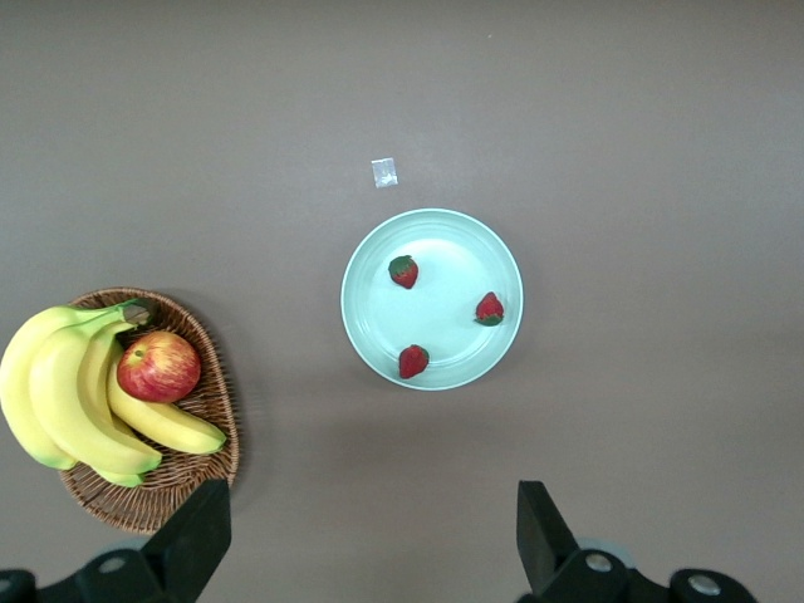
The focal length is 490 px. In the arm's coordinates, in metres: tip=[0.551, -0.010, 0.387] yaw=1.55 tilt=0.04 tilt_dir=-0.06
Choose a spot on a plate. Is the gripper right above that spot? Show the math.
Plate: at (376, 329)
Spot straight below the gripper: (397, 320)
Offset right in the picture ≈ -0.025 m
Offset up in the picture ≈ -0.010 m
Picture right, in the arm's axes = (cos(yaw), sin(yaw)) = (cos(1.55), sin(1.55)) = (0.021, 1.000)
Picture up, in the arm's axes = (-sin(yaw), cos(yaw)) = (-1.000, 0.021)
Move = offset right × picture right + offset up × picture up = -0.025 × (0.021, 1.000) + (-0.010) × (-1.000, 0.021) = (0.009, -0.025) m
Target = tip + move = (0.551, -0.010) + (0.009, -0.025) = (0.560, -0.035) m
Length of the move = √(0.009² + (-0.025)²) = 0.027 m
Lined up (within 0.02 m)? 0.027 ≥ 0.02, so no
